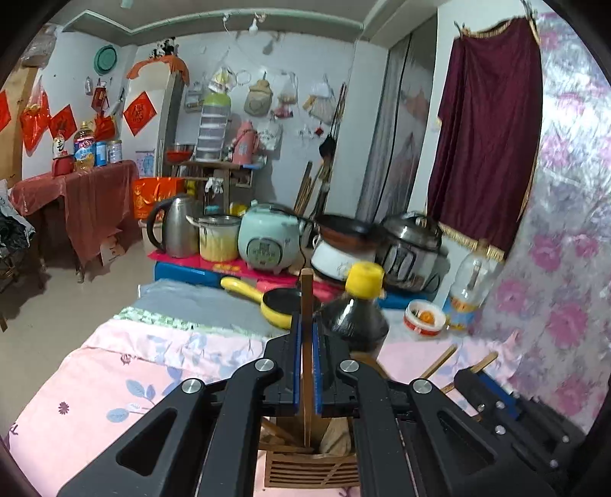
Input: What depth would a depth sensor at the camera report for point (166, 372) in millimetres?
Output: Somewhere near 323 mm.
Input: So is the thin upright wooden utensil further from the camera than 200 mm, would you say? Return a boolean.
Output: False
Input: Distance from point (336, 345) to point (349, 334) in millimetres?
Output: Estimated: 115 mm.
